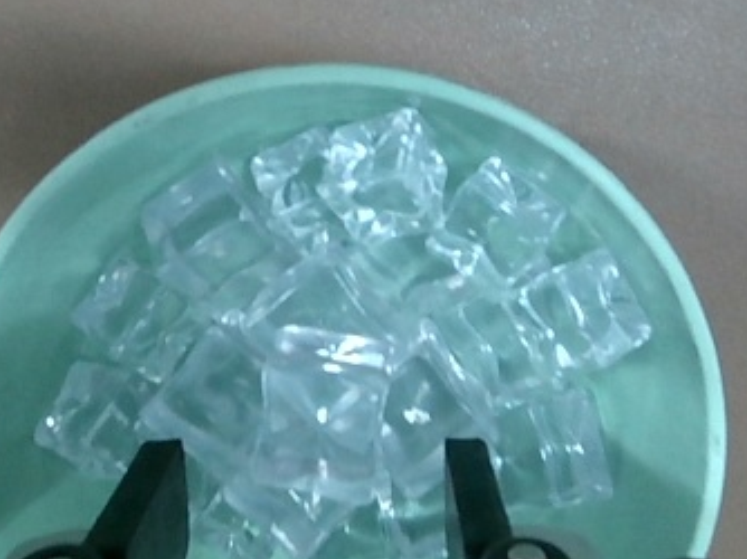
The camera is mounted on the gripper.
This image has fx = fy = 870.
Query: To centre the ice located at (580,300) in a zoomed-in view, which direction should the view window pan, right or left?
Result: right
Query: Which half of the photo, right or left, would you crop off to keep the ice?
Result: left
